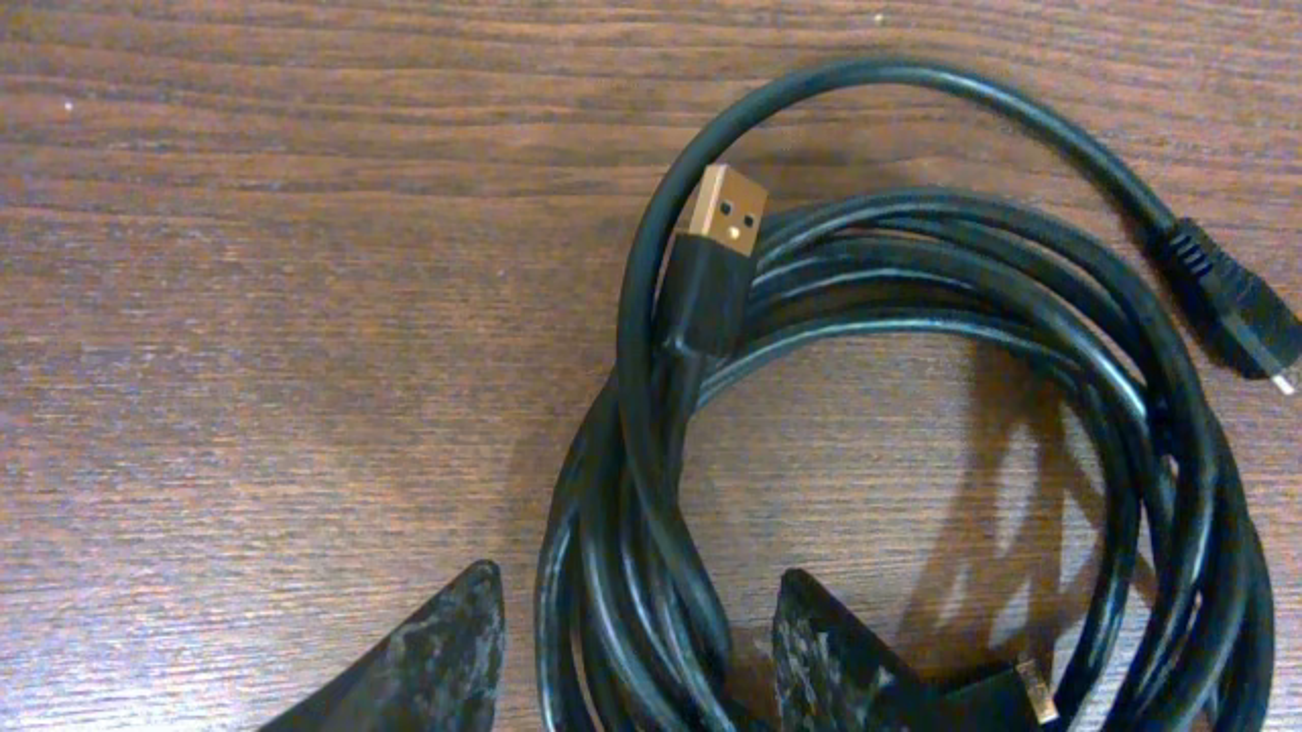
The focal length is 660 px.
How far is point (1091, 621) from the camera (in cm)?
14.2
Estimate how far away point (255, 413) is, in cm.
13.1
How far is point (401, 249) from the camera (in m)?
0.134
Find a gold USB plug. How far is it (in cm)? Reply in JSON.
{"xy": [729, 196], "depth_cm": 11.0}
